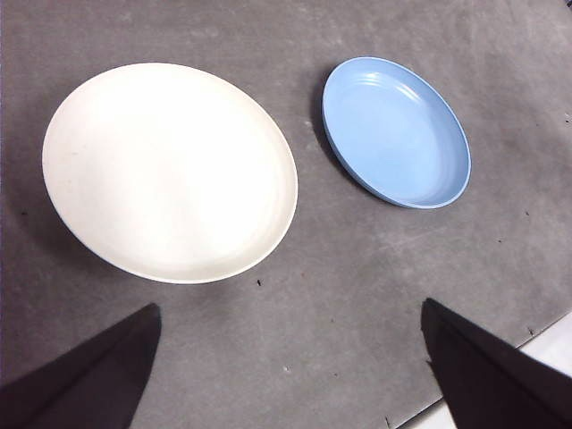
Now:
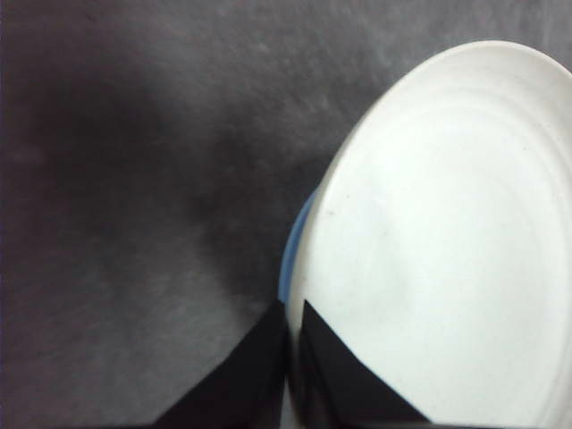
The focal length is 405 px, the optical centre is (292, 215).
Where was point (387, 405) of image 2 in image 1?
on the gripper
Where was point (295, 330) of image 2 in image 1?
on the gripper
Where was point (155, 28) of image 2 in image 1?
out of view
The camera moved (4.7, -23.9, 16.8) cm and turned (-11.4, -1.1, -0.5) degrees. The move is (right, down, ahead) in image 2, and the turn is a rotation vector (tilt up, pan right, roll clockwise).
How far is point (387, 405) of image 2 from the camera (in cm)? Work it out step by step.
Match in image 1: it moves with the camera, so can't triangulate
Depth by eye ≈ 7.1 cm
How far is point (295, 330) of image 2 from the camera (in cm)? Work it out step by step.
Match in image 1: it moves with the camera, so can't triangulate
Depth by eye ≈ 10.6 cm
